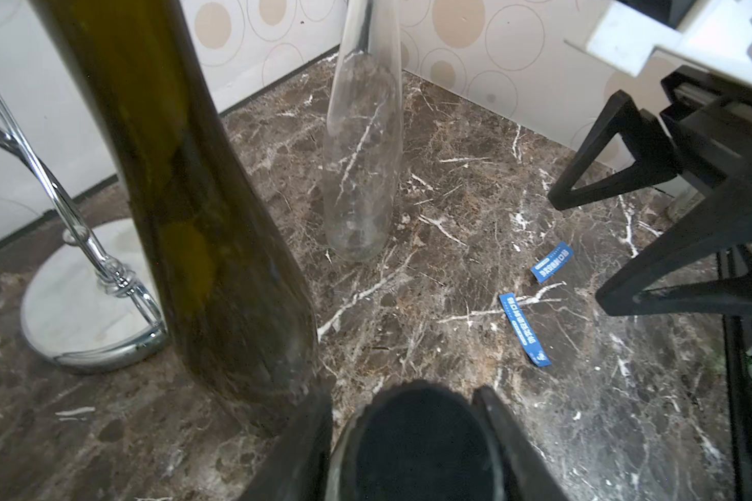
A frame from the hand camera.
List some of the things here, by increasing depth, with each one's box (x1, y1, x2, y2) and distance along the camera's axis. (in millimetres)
1. blue paper strip: [499, 293, 550, 367]; 372 mm
2. blue paper strip: [531, 242, 573, 282]; 431 mm

